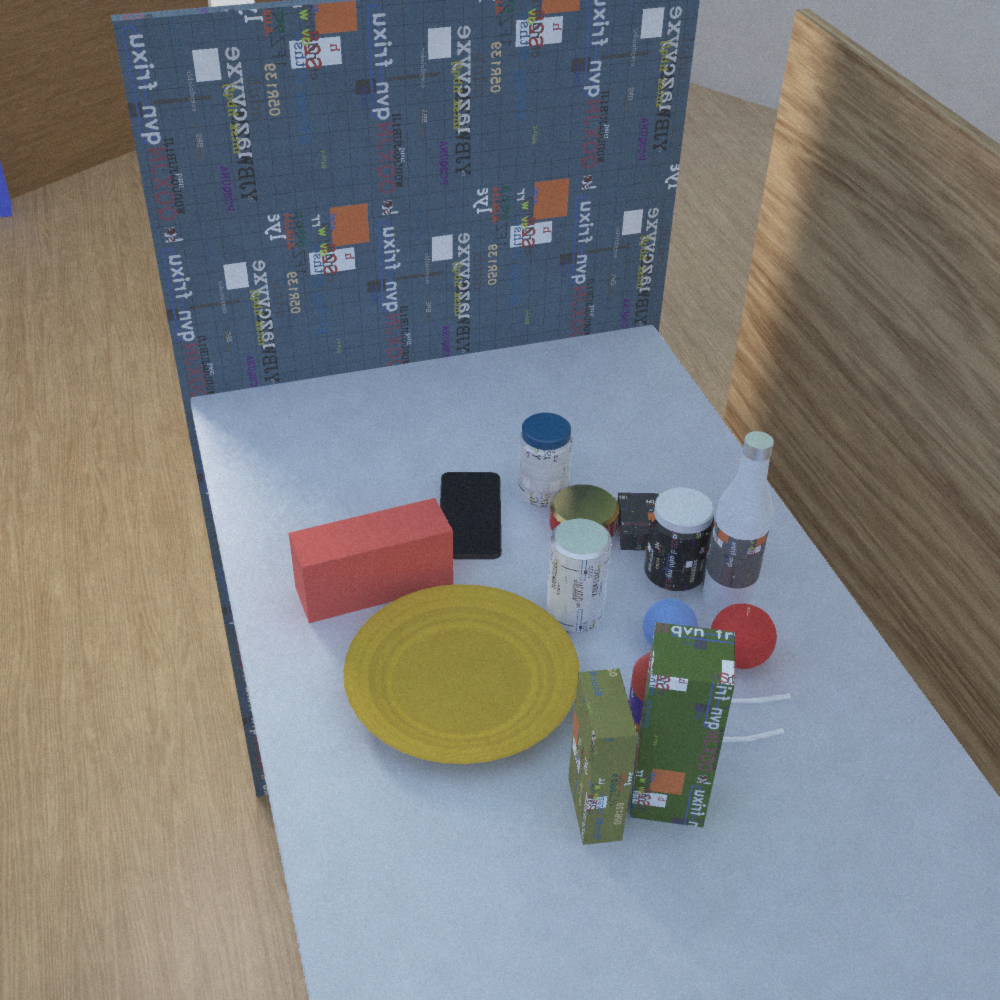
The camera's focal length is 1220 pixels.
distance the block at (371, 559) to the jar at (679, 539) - 1.1 feet.
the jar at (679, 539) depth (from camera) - 4.5 feet.
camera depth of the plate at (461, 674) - 4.4 feet.
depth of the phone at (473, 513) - 5.0 feet.
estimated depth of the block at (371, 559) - 4.5 feet.
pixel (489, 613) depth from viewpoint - 4.6 feet.
